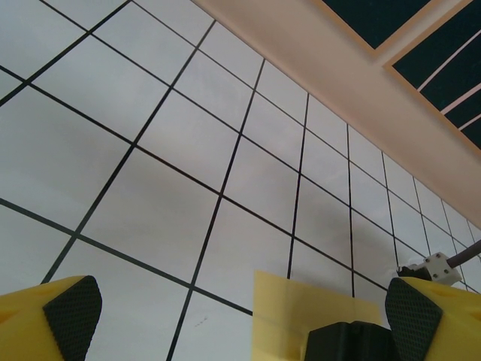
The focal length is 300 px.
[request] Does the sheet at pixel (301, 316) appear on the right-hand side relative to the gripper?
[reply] Yes.
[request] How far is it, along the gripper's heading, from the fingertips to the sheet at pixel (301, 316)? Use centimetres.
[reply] ~13.7 centimetres.
